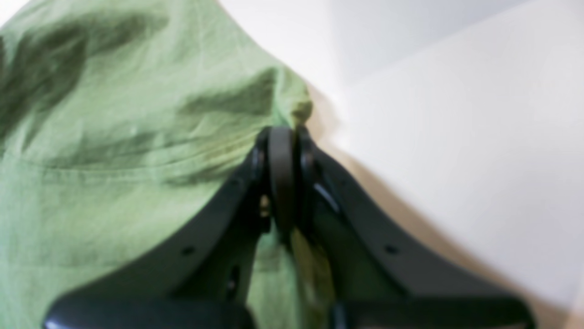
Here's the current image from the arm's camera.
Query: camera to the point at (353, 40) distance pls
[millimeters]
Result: 132 mm
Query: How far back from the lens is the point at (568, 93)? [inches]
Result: 4.5 in
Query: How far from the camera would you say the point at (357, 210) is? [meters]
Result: 0.072 m
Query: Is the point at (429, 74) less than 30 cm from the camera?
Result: yes
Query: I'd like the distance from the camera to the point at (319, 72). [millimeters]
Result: 131 mm
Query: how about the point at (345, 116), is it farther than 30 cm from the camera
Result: no
